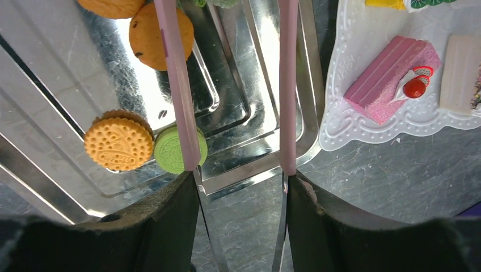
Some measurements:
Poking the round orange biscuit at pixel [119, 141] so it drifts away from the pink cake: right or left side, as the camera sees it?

right

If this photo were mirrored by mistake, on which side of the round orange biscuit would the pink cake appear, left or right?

left

